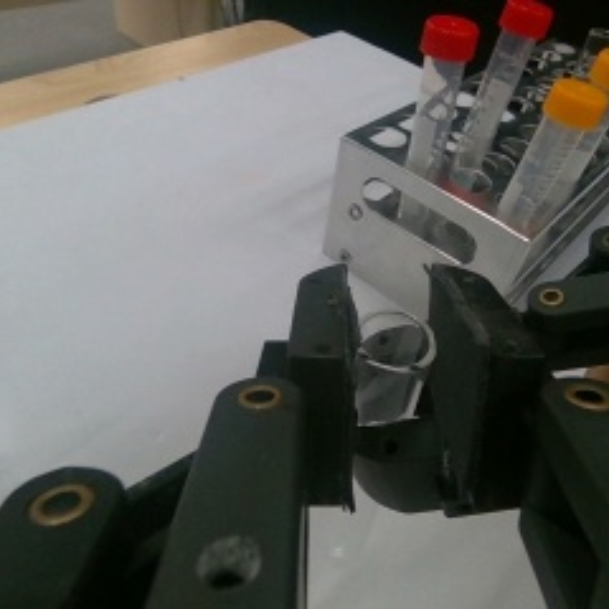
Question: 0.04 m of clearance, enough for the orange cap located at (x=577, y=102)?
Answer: yes

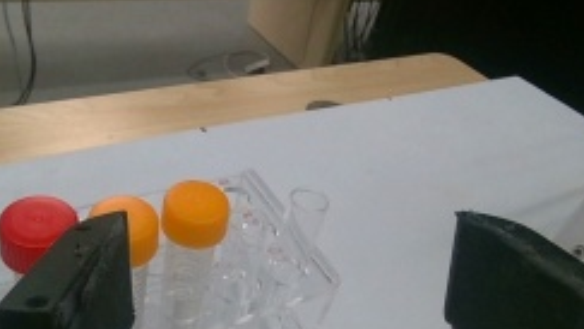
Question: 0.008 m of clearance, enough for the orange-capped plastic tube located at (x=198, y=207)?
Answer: no

